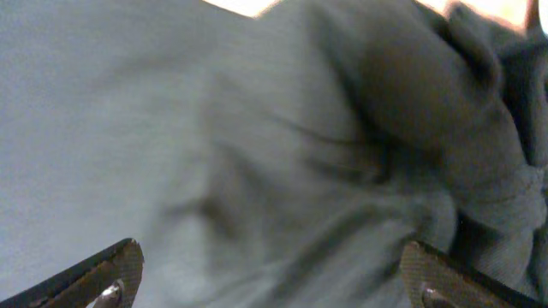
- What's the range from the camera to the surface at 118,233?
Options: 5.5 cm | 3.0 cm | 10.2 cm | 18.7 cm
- 18.7 cm
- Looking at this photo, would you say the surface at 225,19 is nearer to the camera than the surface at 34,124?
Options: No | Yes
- Yes
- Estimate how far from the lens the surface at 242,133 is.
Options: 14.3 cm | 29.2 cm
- 14.3 cm
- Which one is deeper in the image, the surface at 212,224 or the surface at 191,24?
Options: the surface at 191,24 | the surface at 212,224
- the surface at 212,224
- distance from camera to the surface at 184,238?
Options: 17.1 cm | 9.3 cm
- 17.1 cm
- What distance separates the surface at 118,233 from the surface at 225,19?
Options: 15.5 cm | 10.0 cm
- 15.5 cm
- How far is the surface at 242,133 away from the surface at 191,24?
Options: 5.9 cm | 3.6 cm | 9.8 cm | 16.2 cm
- 5.9 cm
